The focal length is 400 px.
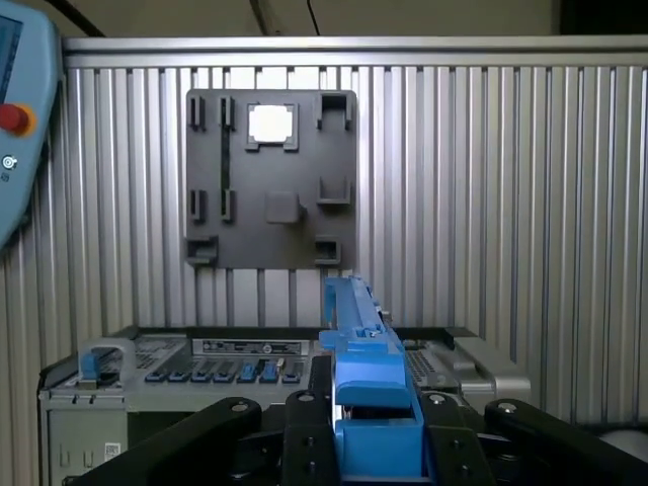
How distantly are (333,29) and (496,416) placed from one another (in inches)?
55.17

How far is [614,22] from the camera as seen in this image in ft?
4.12

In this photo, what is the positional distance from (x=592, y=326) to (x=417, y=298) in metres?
0.23

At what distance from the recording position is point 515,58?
0.49m

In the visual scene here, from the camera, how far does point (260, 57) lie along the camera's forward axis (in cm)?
48.9

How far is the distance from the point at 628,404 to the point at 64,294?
2.369 feet

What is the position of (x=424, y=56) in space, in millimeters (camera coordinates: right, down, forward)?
(125, -238, 493)

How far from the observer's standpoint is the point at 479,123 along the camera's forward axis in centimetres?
49.6

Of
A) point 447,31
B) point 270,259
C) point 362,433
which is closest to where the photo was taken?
point 362,433

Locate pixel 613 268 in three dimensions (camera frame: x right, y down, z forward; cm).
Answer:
(36.4, 2.5, 49.9)

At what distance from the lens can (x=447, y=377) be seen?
0.36 meters

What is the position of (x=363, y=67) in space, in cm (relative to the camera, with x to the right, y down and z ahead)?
(5.0, -22.4, 49.3)

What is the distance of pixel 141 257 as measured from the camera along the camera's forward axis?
1.614 ft

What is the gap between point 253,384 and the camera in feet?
1.14

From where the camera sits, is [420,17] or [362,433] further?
[420,17]

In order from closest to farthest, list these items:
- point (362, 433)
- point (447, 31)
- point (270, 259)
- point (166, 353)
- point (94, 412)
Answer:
point (362, 433) → point (94, 412) → point (166, 353) → point (270, 259) → point (447, 31)

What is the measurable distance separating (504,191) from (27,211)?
591 millimetres

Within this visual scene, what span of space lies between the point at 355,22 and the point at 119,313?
119.6cm

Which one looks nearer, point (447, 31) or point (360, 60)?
point (360, 60)

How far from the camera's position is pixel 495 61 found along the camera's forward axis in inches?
19.41

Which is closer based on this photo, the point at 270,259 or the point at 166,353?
the point at 166,353

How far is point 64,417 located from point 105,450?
44 mm

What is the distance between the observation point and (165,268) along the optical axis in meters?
0.49
